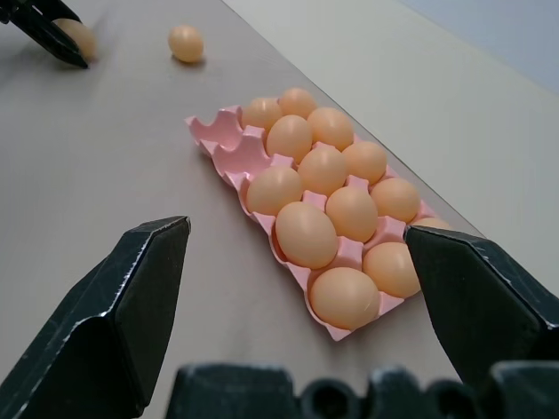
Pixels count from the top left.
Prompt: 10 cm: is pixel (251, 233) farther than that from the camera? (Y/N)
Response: Y.

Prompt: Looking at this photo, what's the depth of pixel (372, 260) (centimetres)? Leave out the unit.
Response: 24.0

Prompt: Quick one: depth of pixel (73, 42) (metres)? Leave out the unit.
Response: 0.367

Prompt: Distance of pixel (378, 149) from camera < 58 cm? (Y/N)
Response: Y.

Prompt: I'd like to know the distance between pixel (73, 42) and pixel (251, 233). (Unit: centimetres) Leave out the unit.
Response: 29.2

